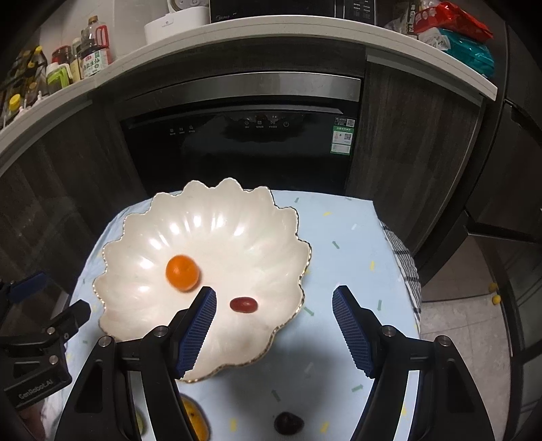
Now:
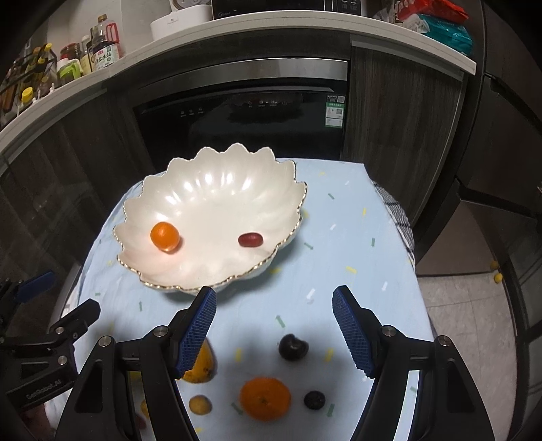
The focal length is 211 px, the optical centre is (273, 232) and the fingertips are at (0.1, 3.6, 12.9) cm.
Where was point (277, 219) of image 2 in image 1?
[275, 280]
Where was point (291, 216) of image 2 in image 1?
[292, 280]
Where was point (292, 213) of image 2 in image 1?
[292, 276]
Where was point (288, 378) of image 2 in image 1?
out of view
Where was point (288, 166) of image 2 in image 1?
[289, 215]
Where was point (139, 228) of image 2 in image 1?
[121, 277]
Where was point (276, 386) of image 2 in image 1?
out of view
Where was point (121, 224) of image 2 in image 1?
[101, 276]
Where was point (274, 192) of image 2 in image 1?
[271, 243]
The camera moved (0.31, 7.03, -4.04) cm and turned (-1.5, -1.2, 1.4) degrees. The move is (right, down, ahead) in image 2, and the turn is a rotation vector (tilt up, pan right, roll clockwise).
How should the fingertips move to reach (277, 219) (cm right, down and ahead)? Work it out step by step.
In image 1: (275, 280)
Lens distortion: small
Corrected for the turn = (275, 280) rotated by (1.5, 1.2, -1.4) degrees = (280, 274)
Parallax in y = 274 - 219 = 55 px
Pixels from centre = 274 - 232 = 42 px
Depth = (focal length × move down - pixels from centre × move ahead) / parallax = (211 × 7.03 - 42 × (-4.04)) / 55 = (1483.33 - (-169.68)) / 55 = 1653.01 / 55 = 30.1 cm
Right of the camera = (x - centre x) × depth / focal length = (277 - 273) × 30.1 / 211 = 0.6 cm
Down from the camera = (y - centre y) × depth / focal length = (219 - 232) × 30.1 / 211 = -1.9 cm
Offset = (right, down, depth) - fingertips = (0.6, -1.9, 30.1) - (0.1, 3.6, 12.9) = (0.5, -5.5, 17.2) cm
Is that point where the fingertips would close? no
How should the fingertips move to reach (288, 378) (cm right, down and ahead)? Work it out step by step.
In image 1: out of view, so can't triangulate
Estimated depth ≈ 17.6 cm
Right of the camera ≈ 1.5 cm
Down from the camera ≈ 14.8 cm
Offset = (right, down, depth) - fingertips = (1.5, 14.8, 17.6) - (0.1, 3.6, 12.9) = (1.4, 11.2, 4.7) cm
Is that point where the fingertips would close? no
